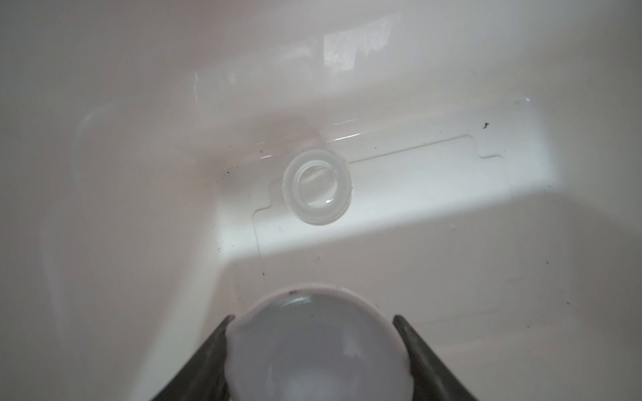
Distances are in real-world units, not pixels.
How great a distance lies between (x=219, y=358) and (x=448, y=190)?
0.188 m

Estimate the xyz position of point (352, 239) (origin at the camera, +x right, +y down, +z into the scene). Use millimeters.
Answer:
(33, 31, 190)

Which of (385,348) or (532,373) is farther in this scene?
(532,373)

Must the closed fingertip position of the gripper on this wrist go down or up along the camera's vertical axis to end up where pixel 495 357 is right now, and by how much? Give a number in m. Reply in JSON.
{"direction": "down", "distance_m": 0.071}

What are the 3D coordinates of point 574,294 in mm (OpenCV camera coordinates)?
(211, 71, 180)

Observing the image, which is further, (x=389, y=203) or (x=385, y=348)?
(x=389, y=203)

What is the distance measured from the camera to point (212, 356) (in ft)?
0.236

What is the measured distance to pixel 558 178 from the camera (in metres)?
0.174

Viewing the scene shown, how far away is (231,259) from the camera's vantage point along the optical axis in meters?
0.197

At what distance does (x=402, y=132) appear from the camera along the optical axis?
0.184 metres

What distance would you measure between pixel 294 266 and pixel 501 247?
170 mm

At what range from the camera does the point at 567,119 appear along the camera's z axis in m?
0.163

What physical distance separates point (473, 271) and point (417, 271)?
45 millimetres

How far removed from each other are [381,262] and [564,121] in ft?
0.543

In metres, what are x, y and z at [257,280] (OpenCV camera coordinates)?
(-0.048, 0.066, 0.196)

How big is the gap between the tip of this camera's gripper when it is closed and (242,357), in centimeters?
3.2

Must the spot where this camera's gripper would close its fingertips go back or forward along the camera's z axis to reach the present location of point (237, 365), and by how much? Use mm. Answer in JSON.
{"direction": "back", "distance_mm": 24}

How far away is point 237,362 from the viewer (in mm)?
70

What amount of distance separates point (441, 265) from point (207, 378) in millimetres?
182

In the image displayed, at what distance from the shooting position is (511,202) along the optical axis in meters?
0.181

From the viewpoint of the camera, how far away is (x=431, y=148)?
0.602ft

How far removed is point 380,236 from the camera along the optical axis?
18.8 cm

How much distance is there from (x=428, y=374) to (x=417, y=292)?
137 mm

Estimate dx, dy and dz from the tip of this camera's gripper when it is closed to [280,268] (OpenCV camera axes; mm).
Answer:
(-27, 5, 100)
